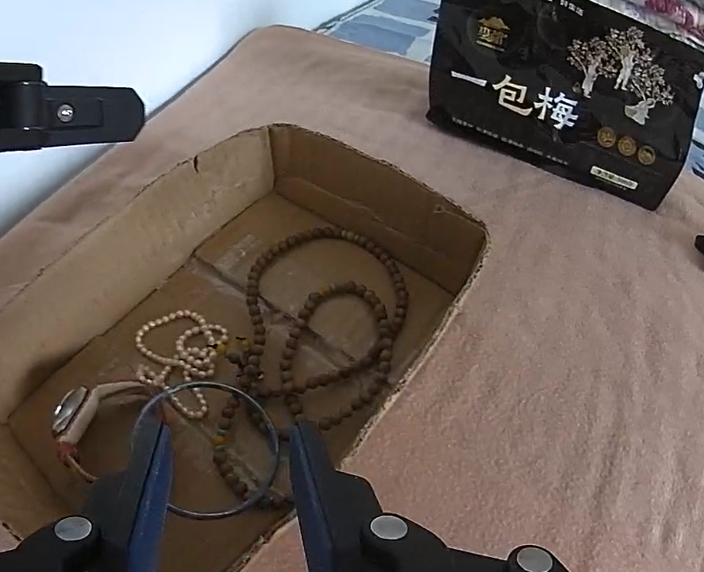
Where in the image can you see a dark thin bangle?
(217, 452)

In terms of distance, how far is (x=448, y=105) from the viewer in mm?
400

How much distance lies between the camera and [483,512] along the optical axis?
22.0 cm

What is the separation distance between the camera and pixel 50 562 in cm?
5.6

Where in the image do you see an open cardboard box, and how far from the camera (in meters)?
(114, 227), 0.246 meters

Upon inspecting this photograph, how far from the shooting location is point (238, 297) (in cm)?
28.3

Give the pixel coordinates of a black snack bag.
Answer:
[567,92]

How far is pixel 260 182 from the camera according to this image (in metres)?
0.328

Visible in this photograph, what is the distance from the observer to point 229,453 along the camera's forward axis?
0.733 feet

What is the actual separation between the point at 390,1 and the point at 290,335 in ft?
2.212

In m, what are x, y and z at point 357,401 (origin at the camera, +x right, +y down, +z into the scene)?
(0.004, 0.058, 0.245)

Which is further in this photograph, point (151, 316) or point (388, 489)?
point (151, 316)

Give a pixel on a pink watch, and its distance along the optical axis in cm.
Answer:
(77, 417), 20.3 cm

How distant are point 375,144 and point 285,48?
0.196m

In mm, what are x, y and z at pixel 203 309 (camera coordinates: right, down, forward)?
(-87, 14, 278)

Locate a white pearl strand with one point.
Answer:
(182, 346)

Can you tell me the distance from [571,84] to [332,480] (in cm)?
37.8

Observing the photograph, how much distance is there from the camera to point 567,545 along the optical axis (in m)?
0.209

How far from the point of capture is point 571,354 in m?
0.283

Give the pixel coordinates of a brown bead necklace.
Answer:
(335, 321)

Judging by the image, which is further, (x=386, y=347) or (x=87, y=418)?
(x=386, y=347)

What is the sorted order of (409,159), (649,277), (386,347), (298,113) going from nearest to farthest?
1. (386,347)
2. (649,277)
3. (409,159)
4. (298,113)

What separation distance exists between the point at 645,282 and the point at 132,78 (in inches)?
18.54
